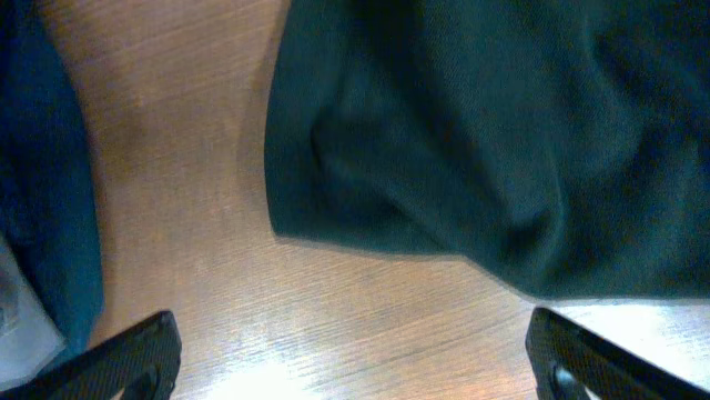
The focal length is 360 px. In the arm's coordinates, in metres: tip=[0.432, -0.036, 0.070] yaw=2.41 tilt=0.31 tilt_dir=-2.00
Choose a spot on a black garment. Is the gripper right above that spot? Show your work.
Black garment: pixel (489, 123)
Going straight down, the gripper lands at: (369, 250)
Error right in the picture ≈ 0.049 m
Error up in the picture ≈ 0.058 m
Picture right, in the arm's axes = (cos(yaw), sin(yaw)) = (cos(2.41), sin(2.41)) = (-0.744, 0.668)
Picture up, in the arm's axes = (-sin(yaw), cos(yaw)) = (-0.668, -0.744)
Move = error right × picture right + error up × picture up = 0.049 × (-0.744, 0.668) + 0.058 × (-0.668, -0.744) = (-0.075, -0.010) m
Target = tip + move = (0.432, -0.036) + (-0.075, -0.010) = (0.357, -0.046) m
Distance to move = √((-0.075)² + (-0.010)²) = 0.076 m
Lined up (within 0.02 m)? 0.076 ≥ 0.02, so no
